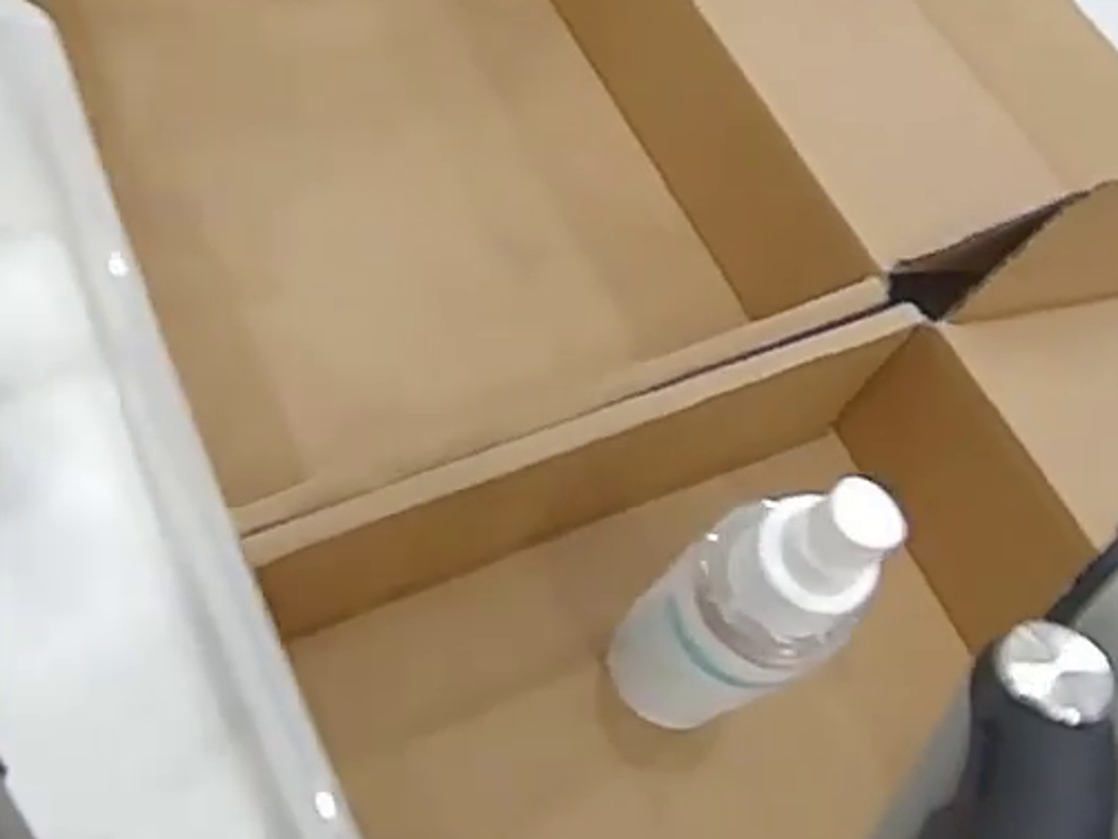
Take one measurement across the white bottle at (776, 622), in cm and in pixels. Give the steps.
Actual size ≈ 3.8 cm
Edge pixels: (700, 539), (818, 667)
Size in pixels = √((818 - 700)² + (667 - 539)²) = 174 px
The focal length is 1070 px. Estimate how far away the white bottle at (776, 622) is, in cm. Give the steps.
Distance from the camera = focal length · actual size / size in pixels = 1070 · 3.8 / 174 = 23.4 cm
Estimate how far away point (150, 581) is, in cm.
31.4
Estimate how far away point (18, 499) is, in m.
0.321
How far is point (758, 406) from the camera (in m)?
0.314
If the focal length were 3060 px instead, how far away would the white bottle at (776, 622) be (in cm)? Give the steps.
Distance from the camera = focal length · actual size / size in pixels = 3060 · 3.8 / 174 = 66.8 cm
